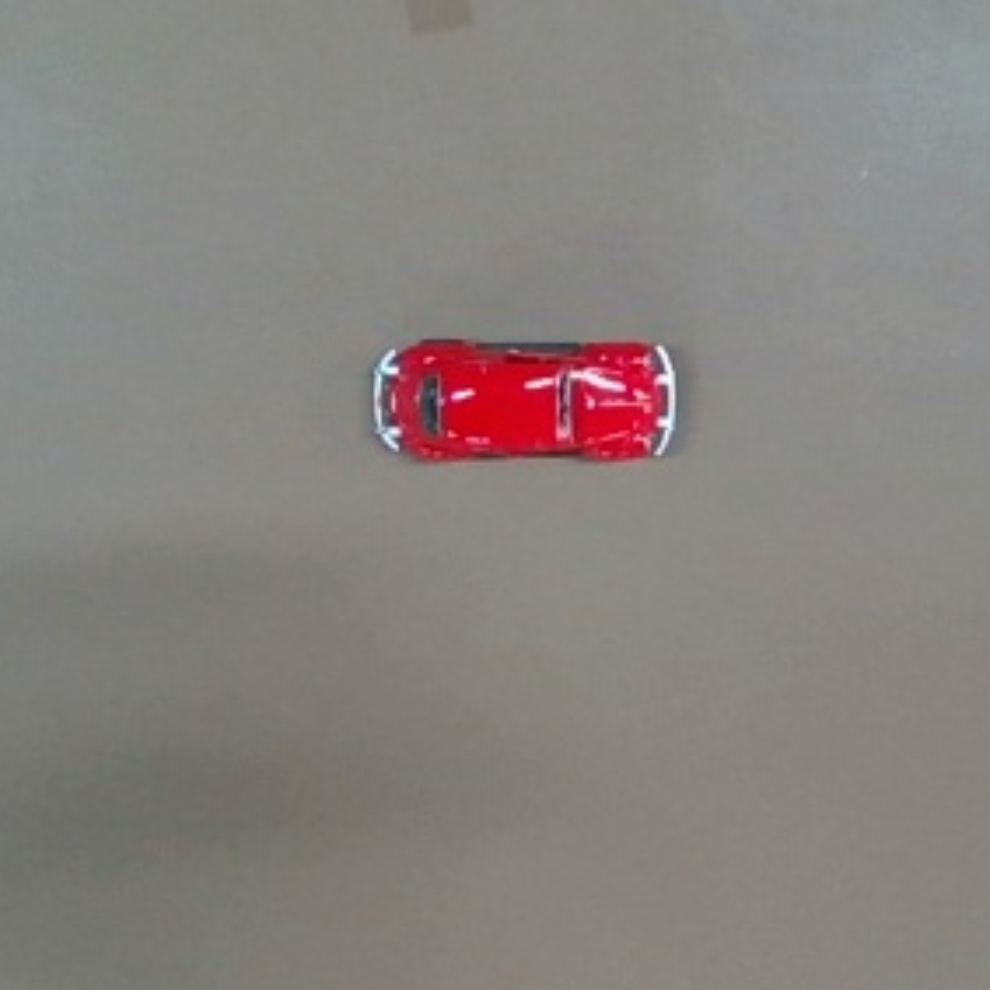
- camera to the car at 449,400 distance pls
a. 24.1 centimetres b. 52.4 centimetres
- b
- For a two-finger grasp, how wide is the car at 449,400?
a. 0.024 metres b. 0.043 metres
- b
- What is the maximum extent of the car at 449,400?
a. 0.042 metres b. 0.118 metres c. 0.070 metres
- b
